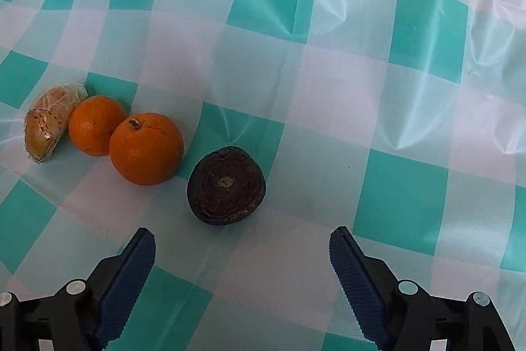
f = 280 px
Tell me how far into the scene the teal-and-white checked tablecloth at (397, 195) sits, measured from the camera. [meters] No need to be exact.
0.15

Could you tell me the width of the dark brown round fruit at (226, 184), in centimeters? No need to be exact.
4

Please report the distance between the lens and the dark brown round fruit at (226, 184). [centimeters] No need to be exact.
14

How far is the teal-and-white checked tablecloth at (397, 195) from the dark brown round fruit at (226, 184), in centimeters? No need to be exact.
10

